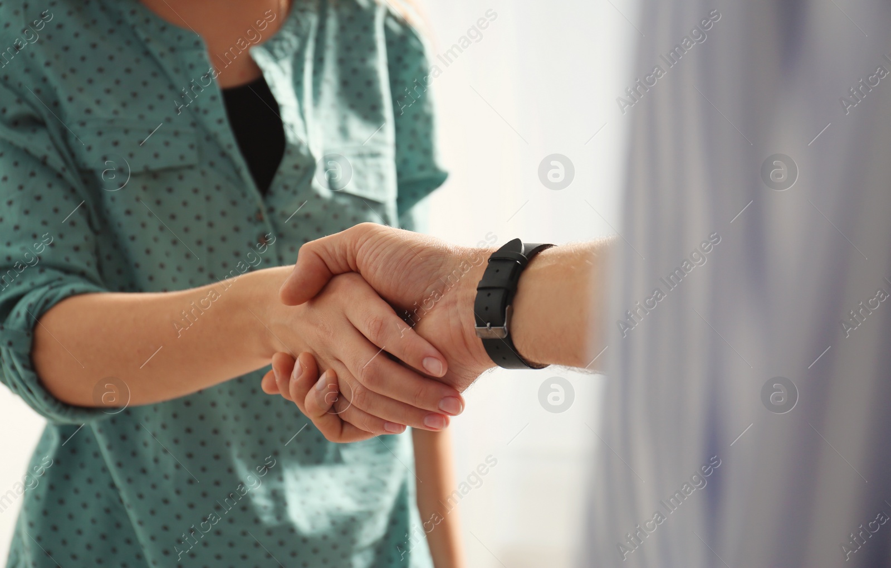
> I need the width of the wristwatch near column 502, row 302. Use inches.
Close to 0.7 inches.
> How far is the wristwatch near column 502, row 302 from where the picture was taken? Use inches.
Estimated at 16.9 inches.
